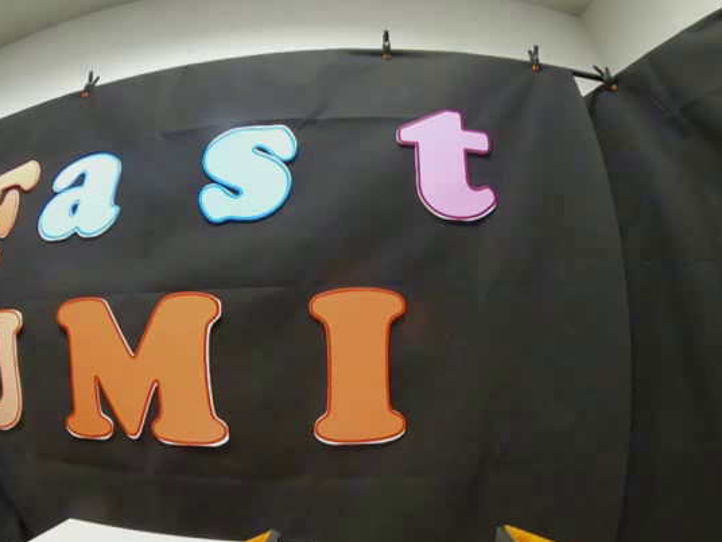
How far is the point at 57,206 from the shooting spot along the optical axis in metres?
0.768

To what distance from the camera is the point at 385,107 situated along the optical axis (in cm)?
86.1

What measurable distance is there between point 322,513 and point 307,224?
0.580 meters

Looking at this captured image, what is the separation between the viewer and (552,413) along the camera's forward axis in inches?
27.55

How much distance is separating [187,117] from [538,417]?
98.1 centimetres

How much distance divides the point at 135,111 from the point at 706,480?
1444 millimetres

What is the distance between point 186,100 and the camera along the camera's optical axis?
840 mm

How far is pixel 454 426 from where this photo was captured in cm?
68.6

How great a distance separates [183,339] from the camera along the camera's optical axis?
2.302 ft

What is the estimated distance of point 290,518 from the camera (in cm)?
62.5

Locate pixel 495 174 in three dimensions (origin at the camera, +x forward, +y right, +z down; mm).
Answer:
(838, 269, -232)

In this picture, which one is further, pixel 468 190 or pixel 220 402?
pixel 468 190

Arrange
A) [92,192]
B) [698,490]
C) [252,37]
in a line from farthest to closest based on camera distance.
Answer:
[252,37], [92,192], [698,490]

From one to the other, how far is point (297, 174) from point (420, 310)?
0.371m

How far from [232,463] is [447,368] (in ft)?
1.390

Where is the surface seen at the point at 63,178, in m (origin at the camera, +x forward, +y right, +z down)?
(0.785, -0.661, -0.269)

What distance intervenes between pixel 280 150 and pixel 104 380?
59.7 centimetres

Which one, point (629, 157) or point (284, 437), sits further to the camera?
point (629, 157)

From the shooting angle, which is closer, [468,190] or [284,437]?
[284,437]

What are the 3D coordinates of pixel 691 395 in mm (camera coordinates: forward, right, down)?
(595, 615, 232)

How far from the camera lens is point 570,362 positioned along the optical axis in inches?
28.75

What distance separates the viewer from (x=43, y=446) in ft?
2.100

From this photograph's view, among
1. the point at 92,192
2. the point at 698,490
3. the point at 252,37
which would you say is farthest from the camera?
the point at 252,37
